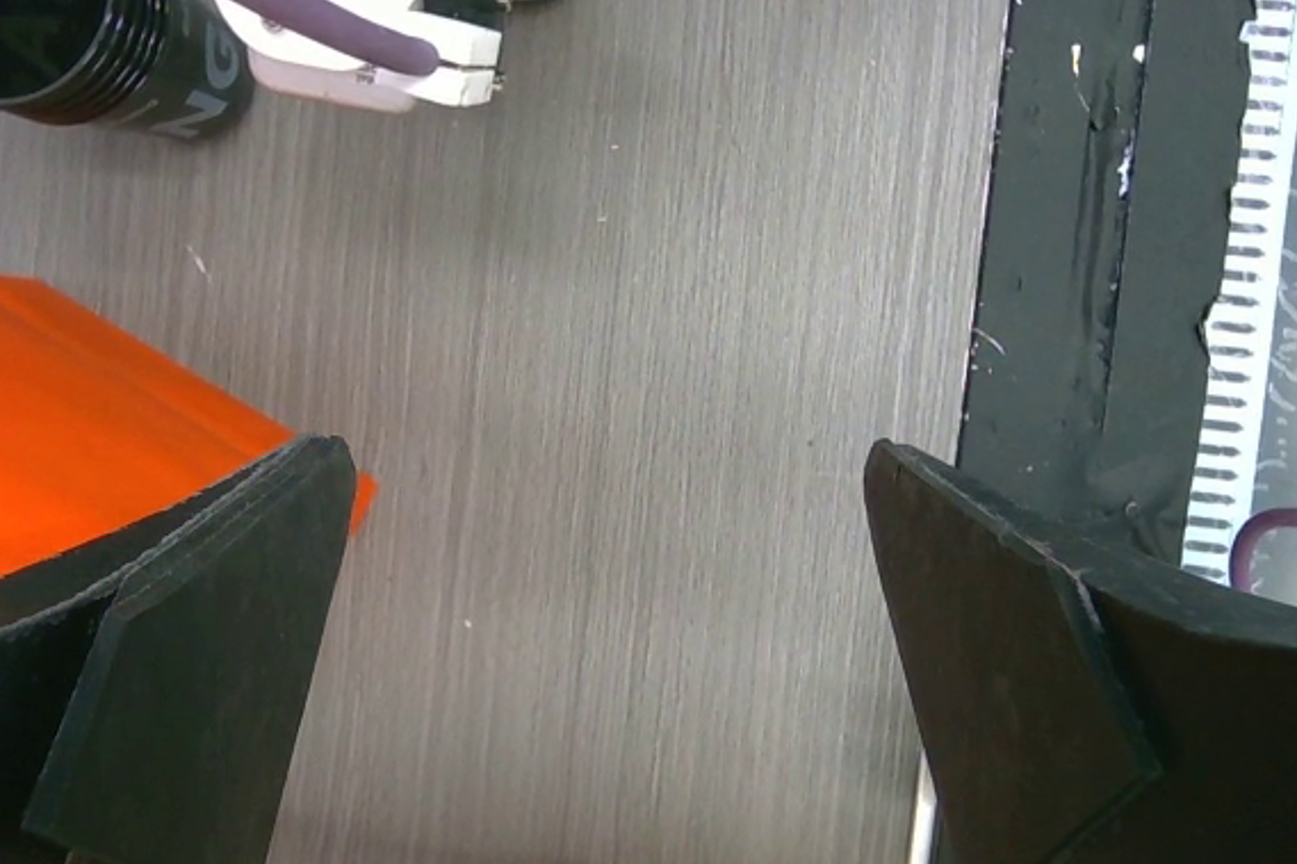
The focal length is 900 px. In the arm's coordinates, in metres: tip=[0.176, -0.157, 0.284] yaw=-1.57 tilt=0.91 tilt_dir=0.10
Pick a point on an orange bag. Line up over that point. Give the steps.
Orange bag: pixel (33, 393)
Where the gripper would land: (691, 407)
Gap right in the picture ≈ -0.224 m
Gap up in the picture ≈ 0.008 m
Picture right, in the arm's axes = (cos(yaw), sin(yaw)) = (cos(-1.57), sin(-1.57)) = (0.001, -1.000)
Picture up, in the arm's axes = (-sin(yaw), cos(yaw)) = (1.000, 0.001)
Move = gap right · picture right + gap up · picture up = -0.224 · (0.001, -1.000) + 0.008 · (1.000, 0.001) = (0.008, 0.224) m
Target = tip + move = (0.176, -0.157) + (0.008, 0.224) = (0.184, 0.067) m
Distance to move = √(0.008² + 0.224²) = 0.224 m
Already lined up (within 0.02 m)? 0.224 ≥ 0.02, so no
